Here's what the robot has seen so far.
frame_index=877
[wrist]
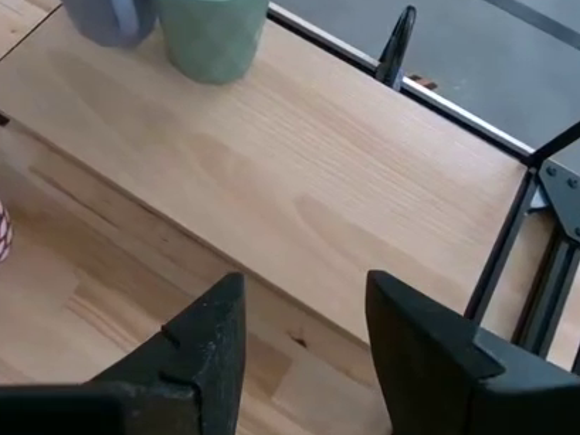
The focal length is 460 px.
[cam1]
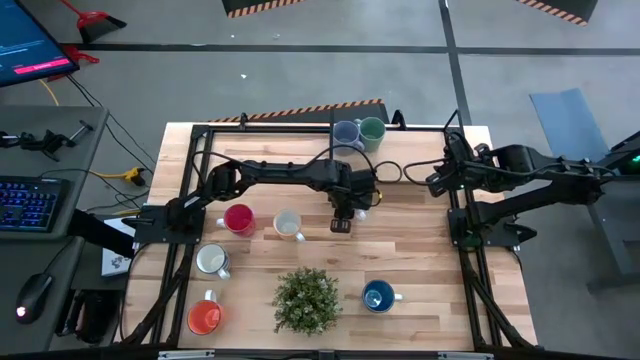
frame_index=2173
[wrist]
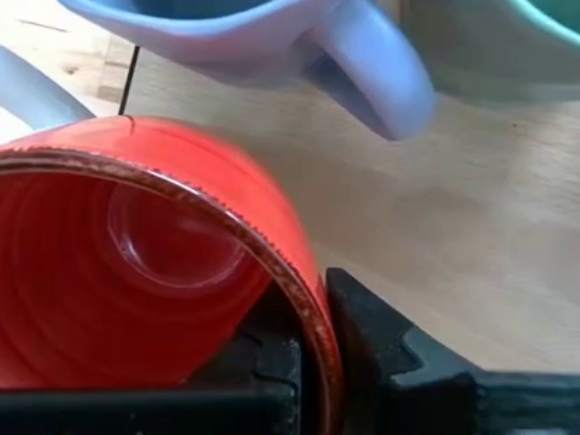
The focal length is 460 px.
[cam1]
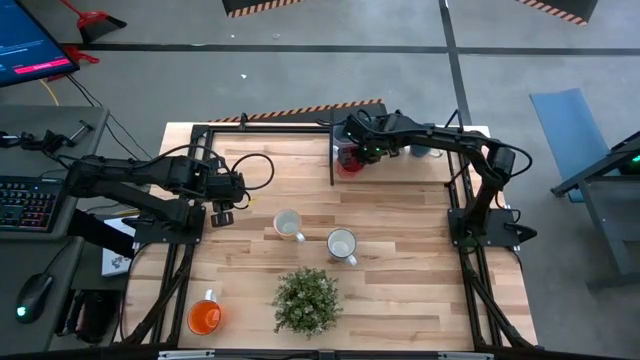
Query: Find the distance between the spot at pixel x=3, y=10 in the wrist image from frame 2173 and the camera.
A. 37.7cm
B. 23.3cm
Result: B.
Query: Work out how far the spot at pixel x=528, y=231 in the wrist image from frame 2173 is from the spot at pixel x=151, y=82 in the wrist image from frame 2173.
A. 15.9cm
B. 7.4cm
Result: A.
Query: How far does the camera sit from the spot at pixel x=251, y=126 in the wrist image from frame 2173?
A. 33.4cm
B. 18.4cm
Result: B.
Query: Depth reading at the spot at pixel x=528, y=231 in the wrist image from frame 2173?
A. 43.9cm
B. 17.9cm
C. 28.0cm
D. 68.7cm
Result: B.
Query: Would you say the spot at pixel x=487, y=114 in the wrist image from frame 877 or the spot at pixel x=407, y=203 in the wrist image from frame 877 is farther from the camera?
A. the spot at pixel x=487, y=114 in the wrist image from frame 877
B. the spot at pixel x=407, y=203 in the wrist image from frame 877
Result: A.
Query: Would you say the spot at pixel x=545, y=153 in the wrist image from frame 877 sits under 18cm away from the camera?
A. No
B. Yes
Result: A.
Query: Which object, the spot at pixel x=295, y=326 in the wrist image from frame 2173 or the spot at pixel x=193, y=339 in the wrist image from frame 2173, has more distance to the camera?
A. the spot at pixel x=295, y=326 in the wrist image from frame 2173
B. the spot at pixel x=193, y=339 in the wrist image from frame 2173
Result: B.
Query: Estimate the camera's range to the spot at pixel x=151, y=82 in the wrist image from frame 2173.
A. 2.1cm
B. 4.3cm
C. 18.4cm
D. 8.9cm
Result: C.
